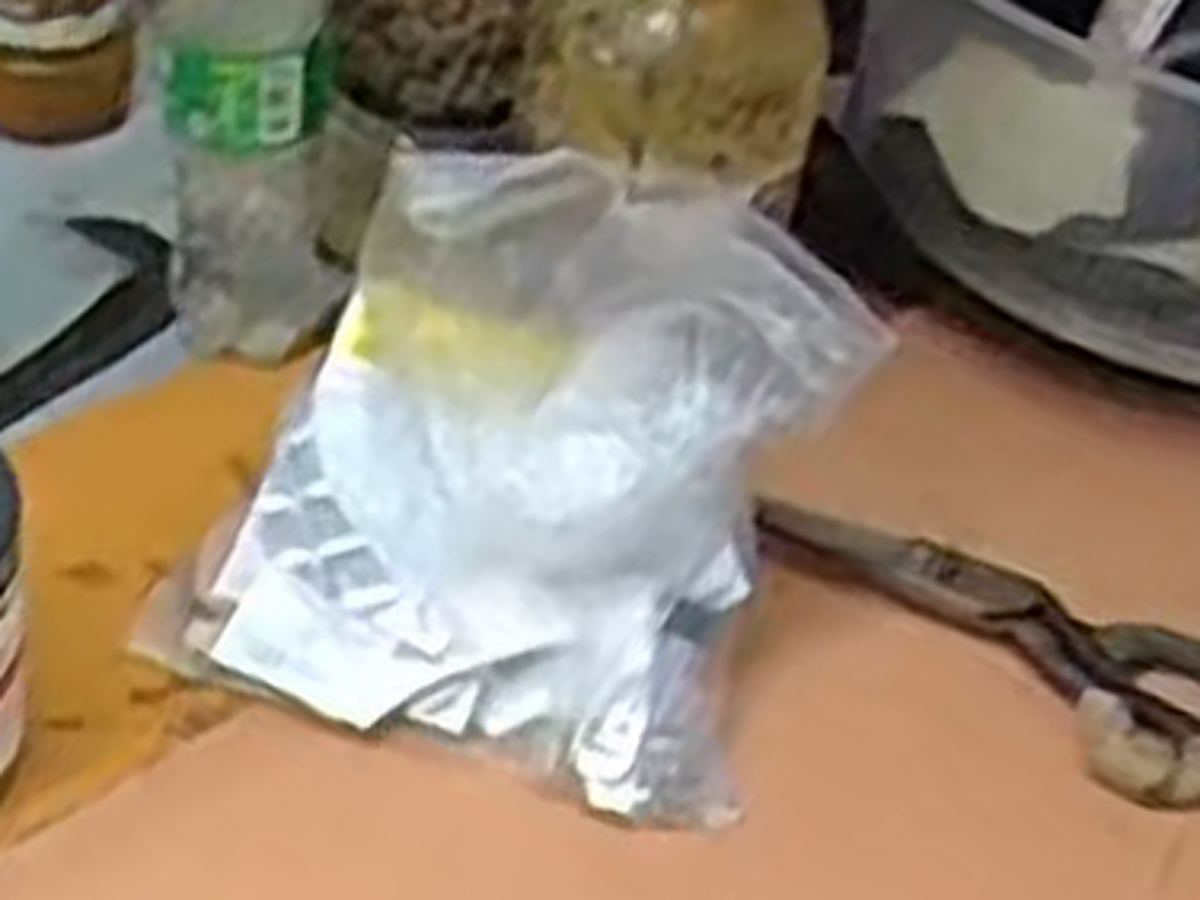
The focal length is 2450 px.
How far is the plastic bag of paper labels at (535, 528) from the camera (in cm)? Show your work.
Edges: (575, 155), (371, 733)
Actual size: about 18.4 cm
Apparent size = sqrt((575 - 371)^2 + (733 - 155)^2) = 613 px
Depth = focal length * actual size / apparent size = 2450 * 18.4 / 613 = 73.5 cm
